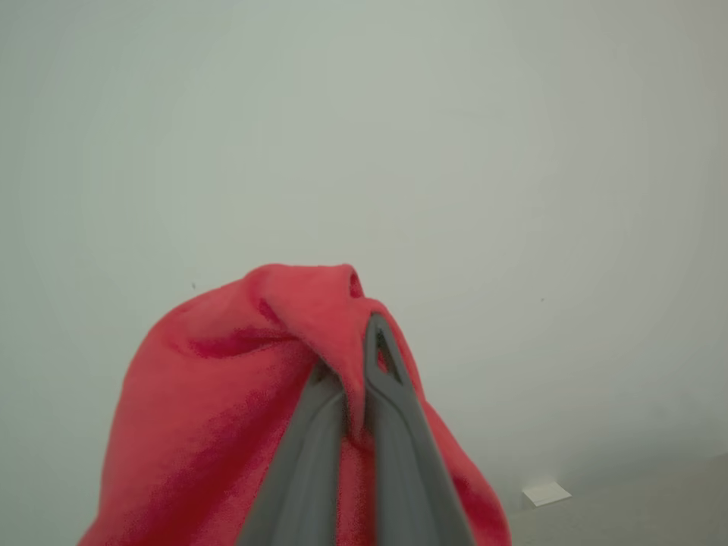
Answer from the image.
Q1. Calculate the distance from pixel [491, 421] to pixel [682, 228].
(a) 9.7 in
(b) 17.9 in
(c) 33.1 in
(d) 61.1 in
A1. b

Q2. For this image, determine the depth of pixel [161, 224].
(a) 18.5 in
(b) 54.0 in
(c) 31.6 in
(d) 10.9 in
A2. a

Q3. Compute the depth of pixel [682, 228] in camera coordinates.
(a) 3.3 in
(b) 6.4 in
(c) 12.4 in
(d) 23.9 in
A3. d

